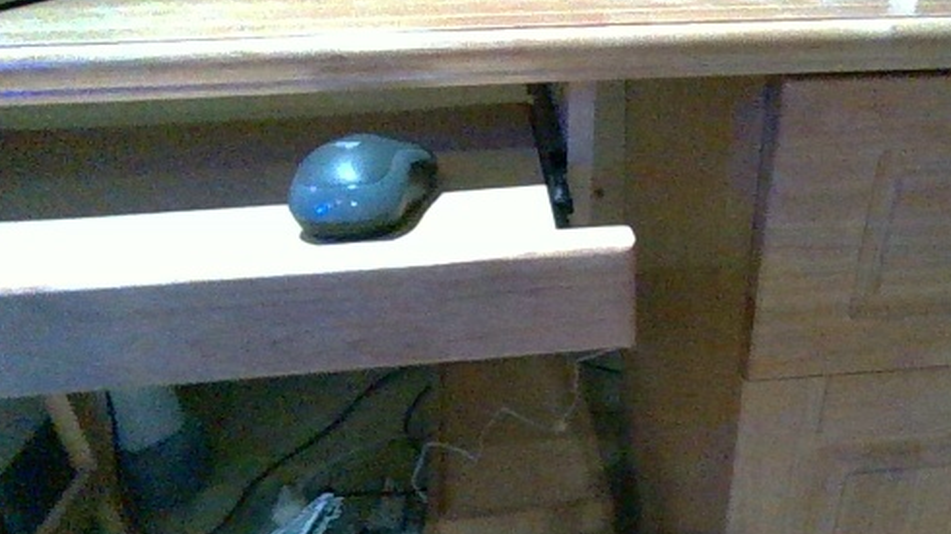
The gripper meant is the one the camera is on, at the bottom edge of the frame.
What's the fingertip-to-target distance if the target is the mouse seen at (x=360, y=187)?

26.2 cm.

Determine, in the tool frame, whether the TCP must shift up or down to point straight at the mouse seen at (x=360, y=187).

Down.

